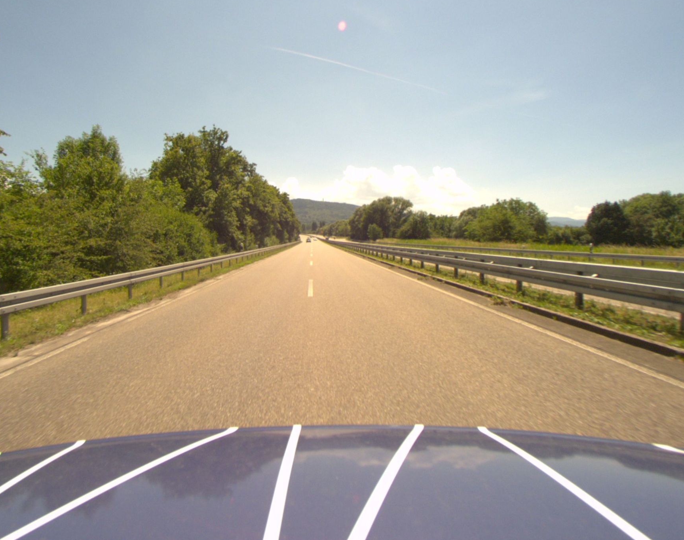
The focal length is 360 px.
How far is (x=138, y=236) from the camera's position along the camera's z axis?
13059 mm

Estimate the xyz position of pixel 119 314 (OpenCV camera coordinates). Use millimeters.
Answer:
(-5072, 1021, 7642)

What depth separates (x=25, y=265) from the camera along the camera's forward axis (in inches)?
309

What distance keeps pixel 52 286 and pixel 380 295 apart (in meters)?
8.86

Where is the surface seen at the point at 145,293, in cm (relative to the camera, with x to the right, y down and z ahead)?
(-638, 78, 1094)

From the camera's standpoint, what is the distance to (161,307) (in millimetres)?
8857

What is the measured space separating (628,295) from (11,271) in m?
12.2

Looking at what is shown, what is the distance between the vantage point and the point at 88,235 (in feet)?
38.6

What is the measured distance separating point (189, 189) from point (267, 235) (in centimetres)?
2776

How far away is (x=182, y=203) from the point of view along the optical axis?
24.6m

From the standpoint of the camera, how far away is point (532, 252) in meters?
37.0

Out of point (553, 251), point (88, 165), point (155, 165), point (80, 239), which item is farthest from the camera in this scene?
point (155, 165)

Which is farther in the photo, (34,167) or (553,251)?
(553,251)

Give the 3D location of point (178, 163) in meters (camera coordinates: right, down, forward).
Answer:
(-14.83, -9.54, 30.08)

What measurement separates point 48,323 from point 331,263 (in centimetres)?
1637

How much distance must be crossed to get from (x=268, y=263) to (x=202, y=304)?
1581cm

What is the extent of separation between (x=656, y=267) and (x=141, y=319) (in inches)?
1012

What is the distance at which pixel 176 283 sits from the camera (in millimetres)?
13166

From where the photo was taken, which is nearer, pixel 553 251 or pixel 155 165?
pixel 553 251

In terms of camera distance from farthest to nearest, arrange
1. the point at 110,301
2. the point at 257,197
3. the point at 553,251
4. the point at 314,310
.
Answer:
the point at 257,197, the point at 553,251, the point at 110,301, the point at 314,310

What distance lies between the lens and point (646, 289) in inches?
261

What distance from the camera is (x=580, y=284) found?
7055 millimetres
